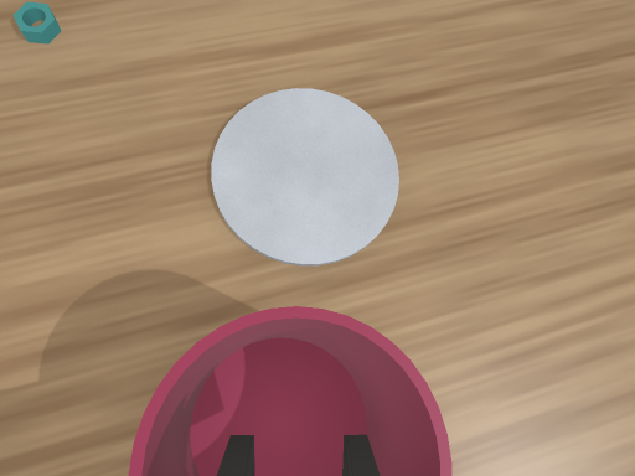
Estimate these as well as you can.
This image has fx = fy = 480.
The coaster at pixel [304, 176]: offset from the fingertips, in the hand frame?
Approximately 0.2 cm to the right, 6.3 cm up and 11.8 cm forward.
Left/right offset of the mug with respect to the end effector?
It's 0.4 cm to the left.
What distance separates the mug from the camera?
Estimated at 20.0 cm.
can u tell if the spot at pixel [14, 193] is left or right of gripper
Going by the photo, left.
